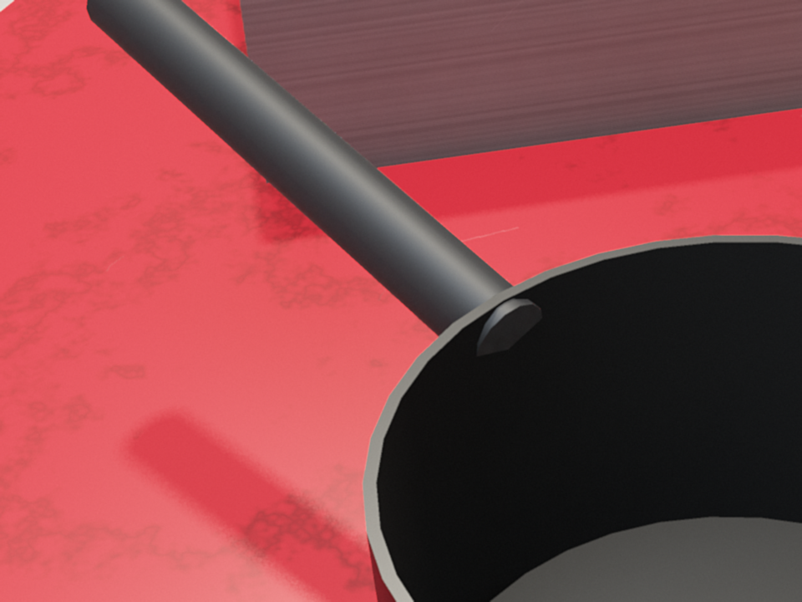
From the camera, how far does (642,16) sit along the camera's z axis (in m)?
0.674

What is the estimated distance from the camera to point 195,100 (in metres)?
0.535

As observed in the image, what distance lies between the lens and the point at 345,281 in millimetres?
644

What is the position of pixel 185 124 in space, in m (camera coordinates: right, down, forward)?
(-0.080, -0.065, 0.729)

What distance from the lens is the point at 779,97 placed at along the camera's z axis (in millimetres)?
702

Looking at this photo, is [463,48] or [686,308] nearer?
[686,308]

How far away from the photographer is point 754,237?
48.5 cm

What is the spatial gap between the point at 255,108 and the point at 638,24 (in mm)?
200

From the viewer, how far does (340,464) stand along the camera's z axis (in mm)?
573

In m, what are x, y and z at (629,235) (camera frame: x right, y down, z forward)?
(0.076, -0.022, 0.652)

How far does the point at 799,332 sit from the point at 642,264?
0.149 ft

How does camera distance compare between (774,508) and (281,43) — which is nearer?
(774,508)

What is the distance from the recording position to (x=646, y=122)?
700 mm

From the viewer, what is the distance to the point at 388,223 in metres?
0.493

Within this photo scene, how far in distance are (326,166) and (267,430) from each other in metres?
0.111

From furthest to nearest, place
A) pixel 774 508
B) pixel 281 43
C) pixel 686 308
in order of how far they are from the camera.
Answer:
1. pixel 281 43
2. pixel 774 508
3. pixel 686 308

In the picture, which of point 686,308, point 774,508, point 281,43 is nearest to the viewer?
point 686,308

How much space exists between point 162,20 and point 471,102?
16.7cm

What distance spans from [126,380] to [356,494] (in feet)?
0.305

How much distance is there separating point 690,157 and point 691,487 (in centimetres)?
18.6

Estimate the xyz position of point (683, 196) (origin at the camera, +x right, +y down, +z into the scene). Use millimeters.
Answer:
(96, -35, 668)

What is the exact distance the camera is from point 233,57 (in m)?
0.535

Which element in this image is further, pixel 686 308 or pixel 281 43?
pixel 281 43
